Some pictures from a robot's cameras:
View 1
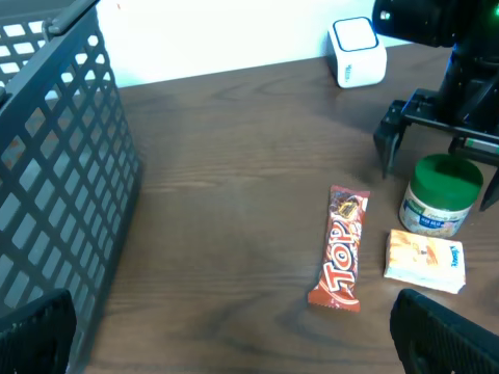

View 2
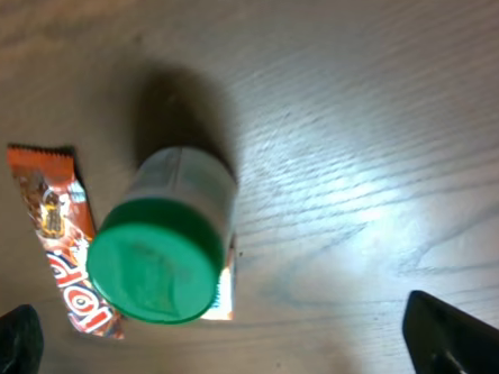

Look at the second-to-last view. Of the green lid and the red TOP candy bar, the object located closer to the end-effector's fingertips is the red TOP candy bar.
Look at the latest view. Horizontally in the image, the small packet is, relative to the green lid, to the left.
